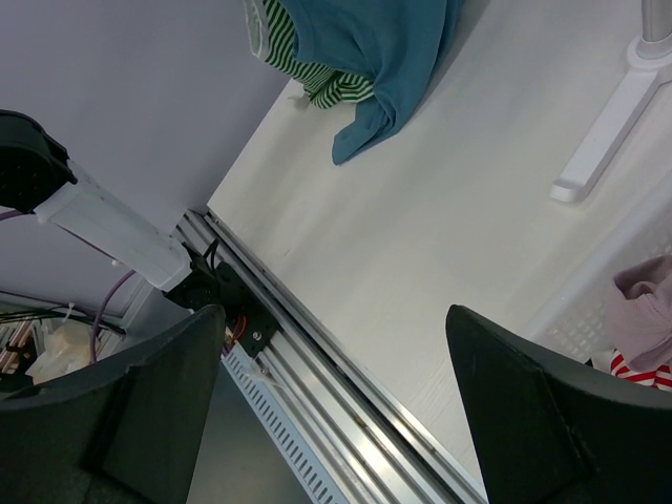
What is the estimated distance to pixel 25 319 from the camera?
784 mm

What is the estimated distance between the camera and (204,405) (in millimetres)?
124

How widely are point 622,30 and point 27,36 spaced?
2.603ft

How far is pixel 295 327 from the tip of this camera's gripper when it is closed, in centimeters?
48.1

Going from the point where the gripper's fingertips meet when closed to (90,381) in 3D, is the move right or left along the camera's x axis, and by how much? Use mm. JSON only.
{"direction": "left", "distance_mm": 46}

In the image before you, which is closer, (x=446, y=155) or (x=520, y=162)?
(x=520, y=162)

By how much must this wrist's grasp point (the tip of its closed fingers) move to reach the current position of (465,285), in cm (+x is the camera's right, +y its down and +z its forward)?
(15.0, 1.4, 33.5)

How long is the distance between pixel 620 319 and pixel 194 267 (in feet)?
1.61

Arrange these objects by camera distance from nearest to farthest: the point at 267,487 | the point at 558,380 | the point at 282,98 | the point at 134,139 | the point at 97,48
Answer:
the point at 558,380, the point at 267,487, the point at 97,48, the point at 134,139, the point at 282,98

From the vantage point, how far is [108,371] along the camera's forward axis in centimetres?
8.5

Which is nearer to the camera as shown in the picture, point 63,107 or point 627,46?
point 627,46

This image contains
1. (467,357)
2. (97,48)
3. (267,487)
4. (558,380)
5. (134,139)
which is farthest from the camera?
(134,139)

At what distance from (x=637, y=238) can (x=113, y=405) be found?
1.213ft

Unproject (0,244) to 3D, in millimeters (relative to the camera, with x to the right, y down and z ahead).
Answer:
(-589, -22, 705)

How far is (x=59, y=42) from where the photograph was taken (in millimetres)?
616

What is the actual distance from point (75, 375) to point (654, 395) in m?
0.11

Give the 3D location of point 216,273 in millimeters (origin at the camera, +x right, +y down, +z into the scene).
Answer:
(-225, 31, 749)

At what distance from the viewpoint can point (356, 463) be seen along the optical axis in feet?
1.60

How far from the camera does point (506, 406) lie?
3.79 inches

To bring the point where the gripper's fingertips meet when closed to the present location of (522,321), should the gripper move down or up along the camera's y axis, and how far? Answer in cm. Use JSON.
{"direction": "down", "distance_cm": 5.0}

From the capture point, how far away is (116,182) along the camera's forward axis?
771 millimetres

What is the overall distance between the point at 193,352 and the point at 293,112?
74.2 centimetres

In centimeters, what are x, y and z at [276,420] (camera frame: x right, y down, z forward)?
(-8.9, 23.0, 57.5)

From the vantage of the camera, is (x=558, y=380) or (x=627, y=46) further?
(x=627, y=46)

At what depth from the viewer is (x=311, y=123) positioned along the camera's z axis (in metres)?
0.75

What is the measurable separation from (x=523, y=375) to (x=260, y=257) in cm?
64.5

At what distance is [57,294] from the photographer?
81.0 centimetres
